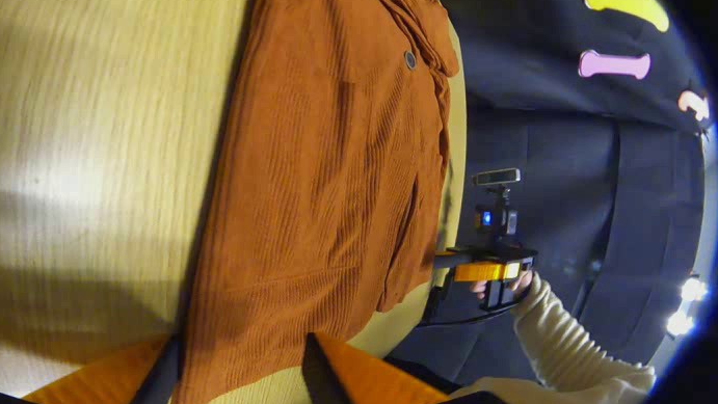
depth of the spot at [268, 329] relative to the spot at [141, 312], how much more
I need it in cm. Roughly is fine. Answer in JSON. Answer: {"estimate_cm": 6}
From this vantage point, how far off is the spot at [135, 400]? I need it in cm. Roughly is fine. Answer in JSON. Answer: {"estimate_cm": 6}
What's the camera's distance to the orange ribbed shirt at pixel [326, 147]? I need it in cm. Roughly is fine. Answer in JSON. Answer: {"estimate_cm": 18}
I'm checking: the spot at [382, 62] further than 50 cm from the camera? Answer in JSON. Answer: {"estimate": false}
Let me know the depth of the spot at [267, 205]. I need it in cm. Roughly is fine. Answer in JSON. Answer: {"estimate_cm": 15}
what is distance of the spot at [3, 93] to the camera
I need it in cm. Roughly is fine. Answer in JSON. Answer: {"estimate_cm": 5}
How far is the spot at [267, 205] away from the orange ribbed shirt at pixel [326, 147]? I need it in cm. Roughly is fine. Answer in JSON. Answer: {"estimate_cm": 6}
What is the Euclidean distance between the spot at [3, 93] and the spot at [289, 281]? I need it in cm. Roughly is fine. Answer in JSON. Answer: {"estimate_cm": 16}
